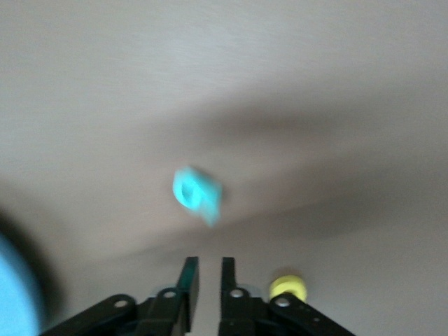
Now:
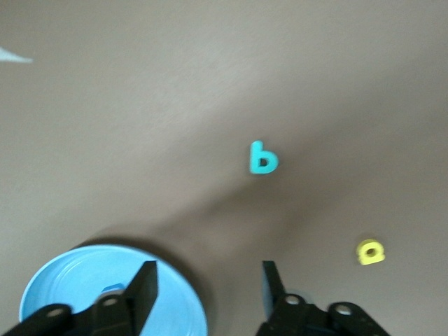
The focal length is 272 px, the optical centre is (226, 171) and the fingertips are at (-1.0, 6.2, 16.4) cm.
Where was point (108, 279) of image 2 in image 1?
out of view
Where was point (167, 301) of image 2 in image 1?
out of view
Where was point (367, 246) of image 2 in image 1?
[284, 286]
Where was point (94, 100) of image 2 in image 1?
out of view
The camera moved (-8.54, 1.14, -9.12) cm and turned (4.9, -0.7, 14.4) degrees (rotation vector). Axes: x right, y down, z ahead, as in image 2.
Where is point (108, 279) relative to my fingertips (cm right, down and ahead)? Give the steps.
Same point in image 1: out of view, so can't triangulate
Estimated depth ≈ 29.2 cm
Right of the camera ≈ -12.8 cm
Down from the camera ≈ 11.8 cm
From the fingertips = (right, down, depth) − fingertips = (-12.8, 11.8, 29.2) − (-1.0, 6.2, 16.4) = (-11.8, 5.6, 12.8) cm
Between the fingers? no
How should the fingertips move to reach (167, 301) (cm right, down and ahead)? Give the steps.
Same point in image 1: out of view, so can't triangulate
Estimated depth ≈ 29.5 cm
Right of the camera = (x − centre x) × depth ÷ focal length = (167 − 226) × 29.5 ÷ 272 = -6.4 cm
Down from the camera = (y − centre y) × depth ÷ focal length = (301 − 171) × 29.5 ÷ 272 = 14.1 cm
From the fingertips = (right, down, depth) − fingertips = (-6.4, 14.1, 29.5) − (-1.0, 6.2, 16.4) = (-5.4, 7.9, 13.1) cm
Between the fingers? no
